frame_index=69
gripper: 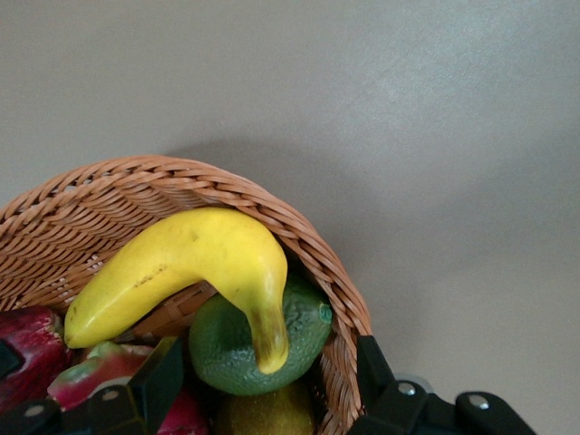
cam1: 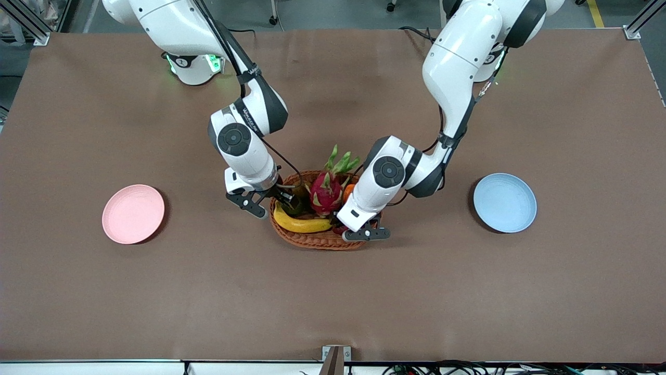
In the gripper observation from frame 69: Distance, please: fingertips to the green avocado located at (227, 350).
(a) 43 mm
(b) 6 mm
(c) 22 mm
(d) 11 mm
c
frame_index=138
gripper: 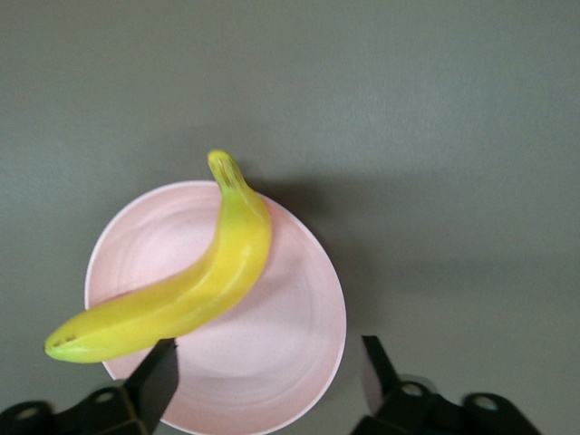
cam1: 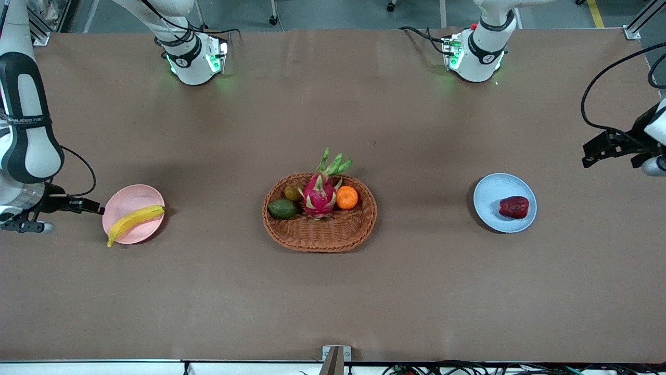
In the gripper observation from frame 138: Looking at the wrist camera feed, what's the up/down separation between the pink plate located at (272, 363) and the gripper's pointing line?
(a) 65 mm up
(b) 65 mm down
b
